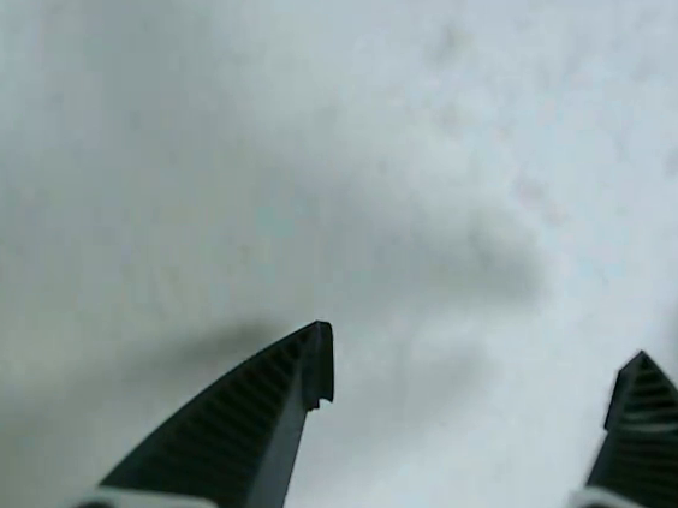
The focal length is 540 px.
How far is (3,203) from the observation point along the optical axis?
0.130 metres

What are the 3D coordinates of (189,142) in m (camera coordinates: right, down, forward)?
(-0.036, -0.027, 0.134)

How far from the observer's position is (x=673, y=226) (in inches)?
5.72

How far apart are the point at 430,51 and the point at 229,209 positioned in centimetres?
6.6

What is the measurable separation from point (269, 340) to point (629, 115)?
0.113m

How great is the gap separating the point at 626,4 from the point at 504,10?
0.116ft

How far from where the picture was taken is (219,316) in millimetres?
133

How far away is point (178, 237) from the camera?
133 mm

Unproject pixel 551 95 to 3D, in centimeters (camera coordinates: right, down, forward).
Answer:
(5.6, -4.2, 14.3)

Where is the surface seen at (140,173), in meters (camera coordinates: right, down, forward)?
(-0.047, -0.019, 0.133)

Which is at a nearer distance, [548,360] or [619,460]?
[619,460]

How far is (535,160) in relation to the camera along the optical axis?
14.2 centimetres

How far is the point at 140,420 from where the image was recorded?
0.429ft

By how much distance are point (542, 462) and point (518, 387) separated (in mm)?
21

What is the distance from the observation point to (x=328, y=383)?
0.127 meters

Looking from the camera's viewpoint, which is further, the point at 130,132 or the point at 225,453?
the point at 130,132

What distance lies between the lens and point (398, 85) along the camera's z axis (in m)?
0.139

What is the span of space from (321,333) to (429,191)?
46mm

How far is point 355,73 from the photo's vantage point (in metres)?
0.138

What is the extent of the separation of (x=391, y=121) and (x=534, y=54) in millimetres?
43

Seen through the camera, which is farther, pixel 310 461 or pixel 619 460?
pixel 310 461
